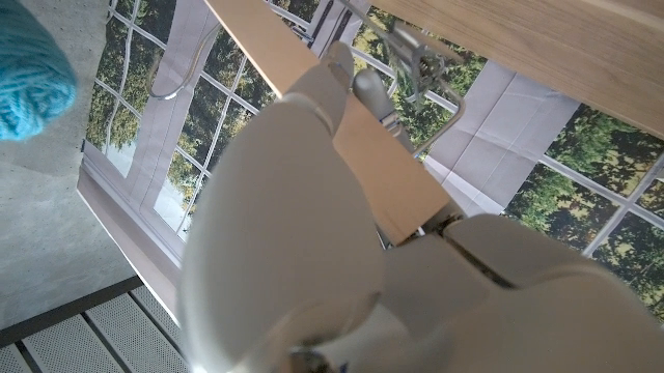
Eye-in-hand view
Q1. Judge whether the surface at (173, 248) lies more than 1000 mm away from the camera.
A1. no

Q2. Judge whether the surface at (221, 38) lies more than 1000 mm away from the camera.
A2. no

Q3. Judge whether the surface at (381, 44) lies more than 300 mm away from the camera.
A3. yes

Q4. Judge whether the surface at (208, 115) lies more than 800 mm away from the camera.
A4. no

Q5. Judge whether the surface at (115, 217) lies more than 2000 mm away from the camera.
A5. no

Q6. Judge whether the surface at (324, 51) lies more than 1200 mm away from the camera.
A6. no

